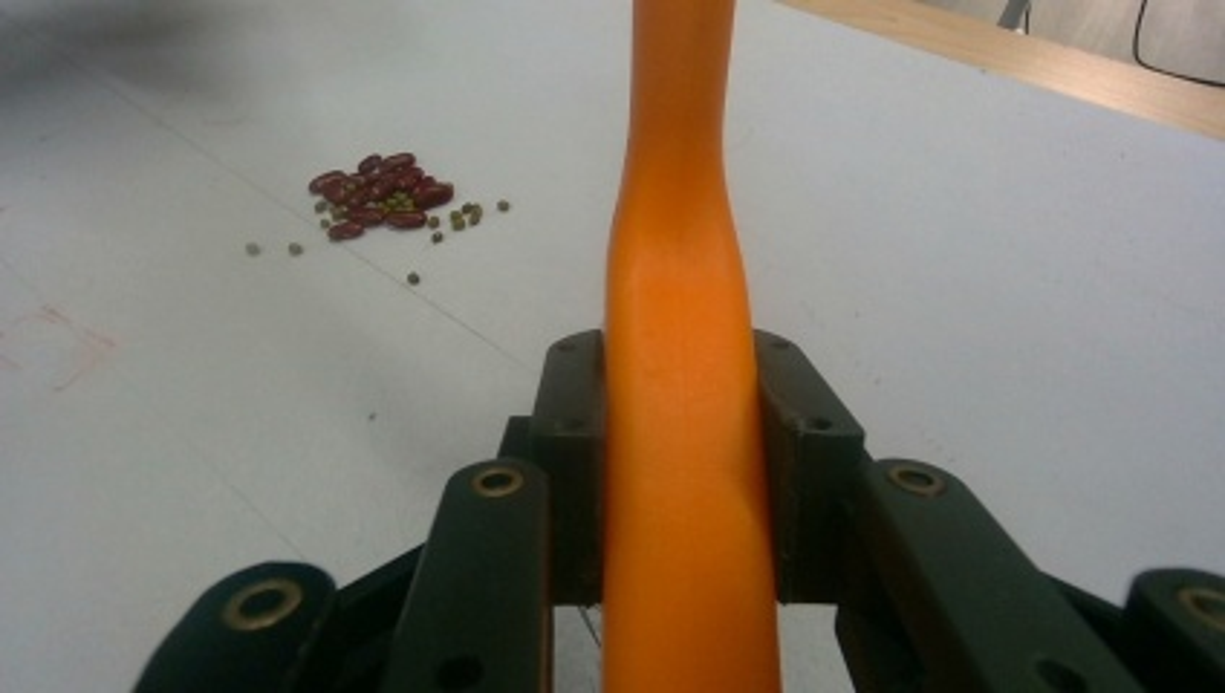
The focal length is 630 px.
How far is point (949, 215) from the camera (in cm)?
27.2
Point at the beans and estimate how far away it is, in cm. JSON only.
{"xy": [379, 192], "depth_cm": 27.6}
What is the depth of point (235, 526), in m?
0.19
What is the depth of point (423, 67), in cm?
34.4
